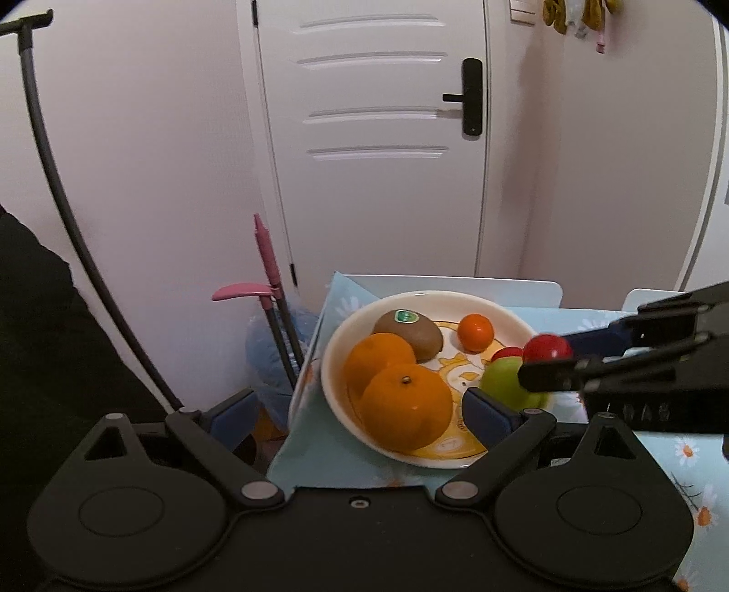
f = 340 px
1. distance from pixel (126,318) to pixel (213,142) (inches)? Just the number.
23.0
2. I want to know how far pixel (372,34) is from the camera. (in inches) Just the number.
32.5
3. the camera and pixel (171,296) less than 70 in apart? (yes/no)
Yes.
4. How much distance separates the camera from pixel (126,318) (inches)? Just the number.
22.7
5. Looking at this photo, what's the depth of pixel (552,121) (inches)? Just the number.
32.2
